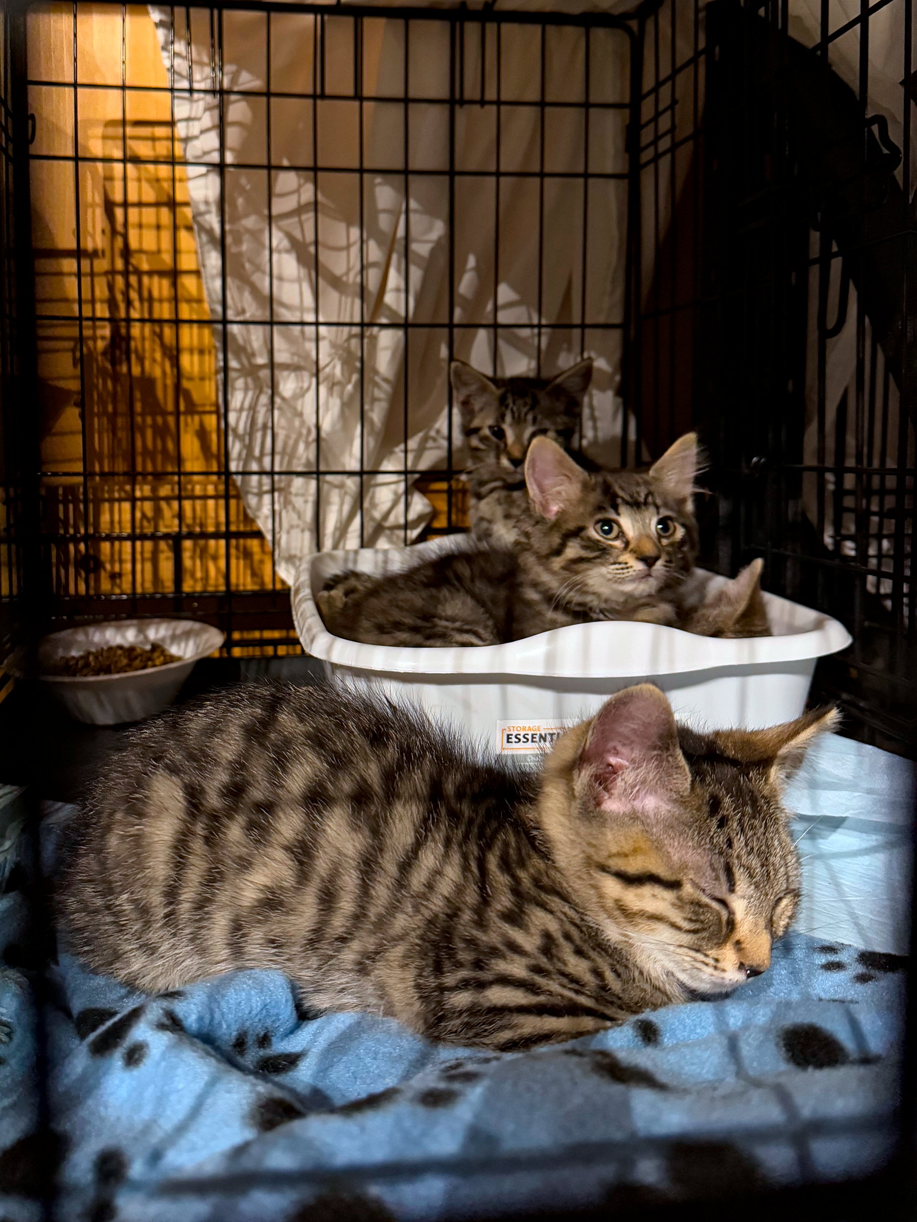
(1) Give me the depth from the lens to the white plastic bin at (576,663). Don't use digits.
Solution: eighty-four centimetres
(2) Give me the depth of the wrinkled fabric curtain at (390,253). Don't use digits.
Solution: one hundred twenty-six centimetres
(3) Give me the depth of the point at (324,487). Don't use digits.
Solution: one hundred twenty-nine centimetres
